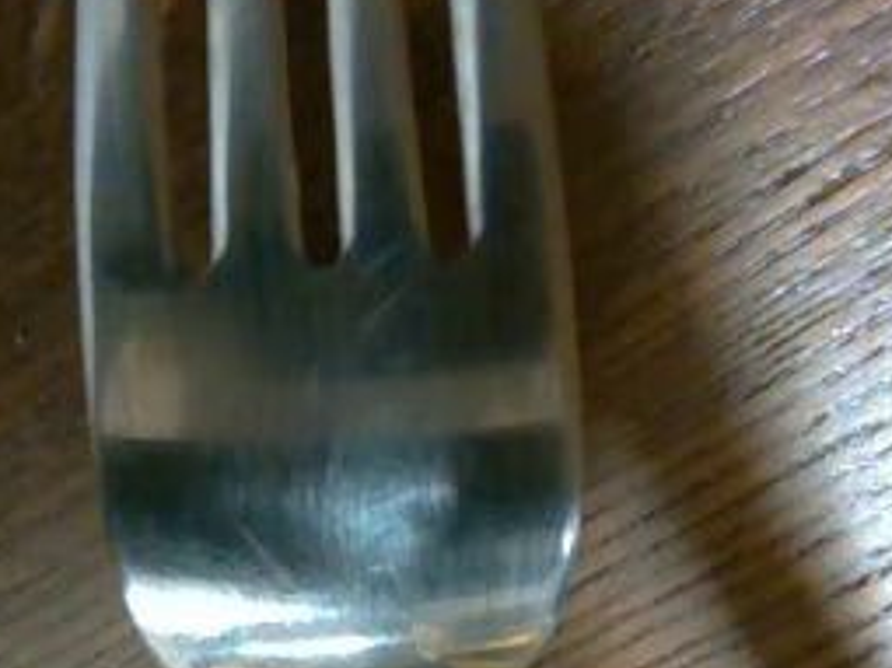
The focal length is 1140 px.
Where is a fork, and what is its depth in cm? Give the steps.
Position in the image: (330, 400)
Opposite edges: (101, 476), (579, 447)
Size in pixels = √((579 - 101)² + (476 - 447)²) = 479 px
Real size ≈ 2.8 cm
Distance = focal length · real size / size in pixels = 1140 · 2.8 / 479 = 6.7 cm
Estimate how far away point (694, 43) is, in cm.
6.8
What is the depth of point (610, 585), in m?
0.09
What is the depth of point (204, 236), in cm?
7.0
